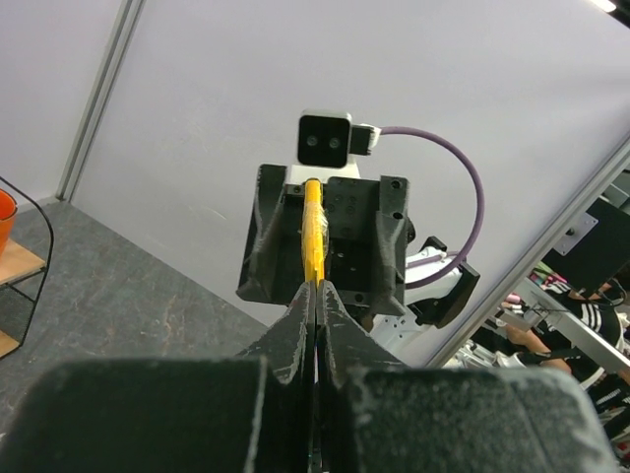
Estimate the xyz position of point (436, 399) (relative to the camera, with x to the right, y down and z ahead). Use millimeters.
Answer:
(11, 15, 35)

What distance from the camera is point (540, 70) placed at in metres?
0.749

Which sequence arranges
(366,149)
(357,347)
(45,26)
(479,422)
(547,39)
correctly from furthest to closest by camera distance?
(547,39), (45,26), (366,149), (357,347), (479,422)

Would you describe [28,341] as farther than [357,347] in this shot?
Yes

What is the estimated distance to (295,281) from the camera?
0.268m

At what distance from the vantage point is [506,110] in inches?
30.64

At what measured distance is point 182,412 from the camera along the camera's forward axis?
0.111 feet

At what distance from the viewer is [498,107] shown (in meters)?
0.778

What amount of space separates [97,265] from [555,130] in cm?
99.2

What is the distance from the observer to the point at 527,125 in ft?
2.565

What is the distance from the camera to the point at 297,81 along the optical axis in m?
0.816

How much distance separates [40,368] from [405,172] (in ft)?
2.444

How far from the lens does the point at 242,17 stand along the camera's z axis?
2.607 feet

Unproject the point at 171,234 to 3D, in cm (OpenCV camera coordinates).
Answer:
(-37.2, -0.9, 96.3)

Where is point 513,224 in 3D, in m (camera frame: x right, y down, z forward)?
(0.428, -0.030, 0.853)

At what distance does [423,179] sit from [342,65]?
296mm

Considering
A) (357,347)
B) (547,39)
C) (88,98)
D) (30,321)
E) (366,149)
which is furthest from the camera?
(88,98)

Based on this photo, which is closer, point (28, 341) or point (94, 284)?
point (28, 341)

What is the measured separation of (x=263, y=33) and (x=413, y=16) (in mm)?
306

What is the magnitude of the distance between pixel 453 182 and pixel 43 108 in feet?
2.815

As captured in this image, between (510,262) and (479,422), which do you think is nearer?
(479,422)

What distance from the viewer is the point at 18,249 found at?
516 millimetres

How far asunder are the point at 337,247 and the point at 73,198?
946 mm
